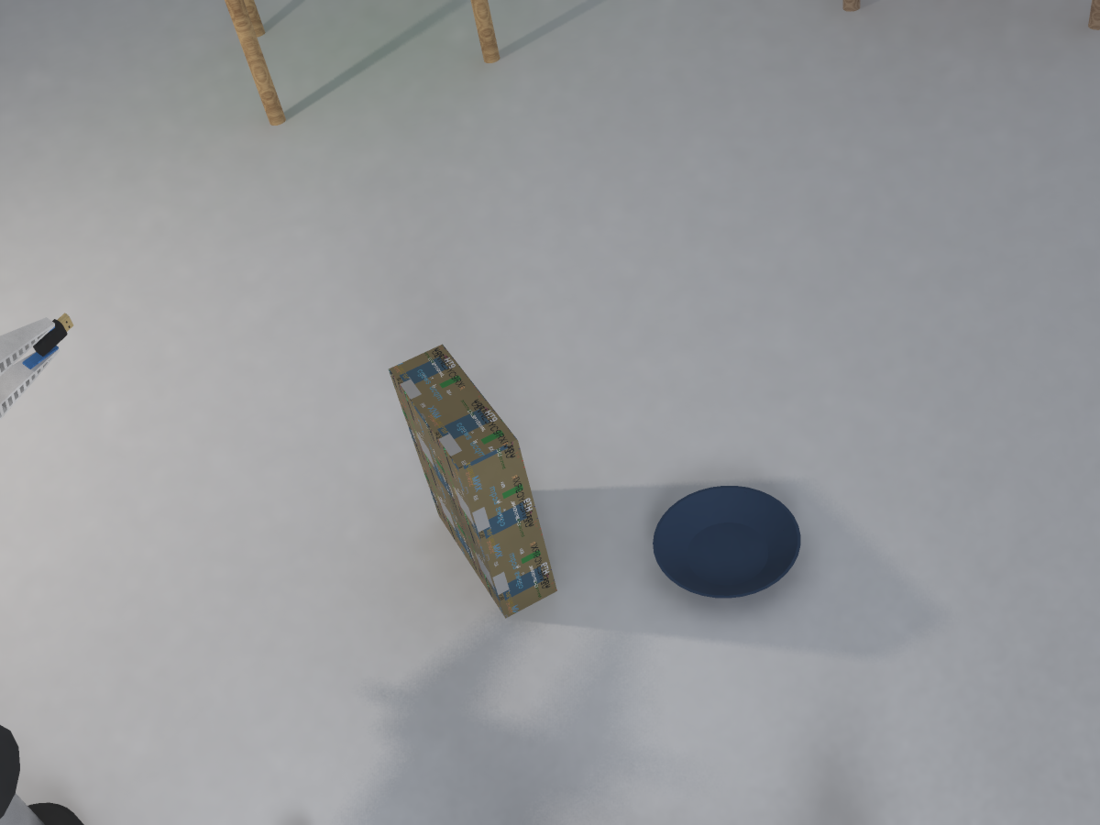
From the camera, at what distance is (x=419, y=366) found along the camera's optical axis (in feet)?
3.700

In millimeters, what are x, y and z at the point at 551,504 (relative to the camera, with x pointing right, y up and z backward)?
(1, -98, -1261)

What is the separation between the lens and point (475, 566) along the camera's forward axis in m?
1.191

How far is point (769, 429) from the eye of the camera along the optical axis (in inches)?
50.71

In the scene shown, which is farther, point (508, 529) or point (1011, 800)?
point (508, 529)

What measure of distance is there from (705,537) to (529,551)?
0.614 ft

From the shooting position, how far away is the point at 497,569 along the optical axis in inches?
43.86

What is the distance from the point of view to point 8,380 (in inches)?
41.16

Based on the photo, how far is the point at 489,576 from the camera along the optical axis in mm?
1135

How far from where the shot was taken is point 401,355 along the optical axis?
1.490 meters

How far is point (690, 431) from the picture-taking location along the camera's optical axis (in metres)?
1.306

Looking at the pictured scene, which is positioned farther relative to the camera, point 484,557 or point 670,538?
point 670,538

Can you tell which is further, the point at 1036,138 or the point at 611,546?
the point at 1036,138

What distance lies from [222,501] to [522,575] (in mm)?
411

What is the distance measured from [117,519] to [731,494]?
0.696 m

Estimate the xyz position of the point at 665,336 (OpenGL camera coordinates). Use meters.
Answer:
(0.139, 0.091, -1.430)

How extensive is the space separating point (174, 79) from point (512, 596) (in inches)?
58.17
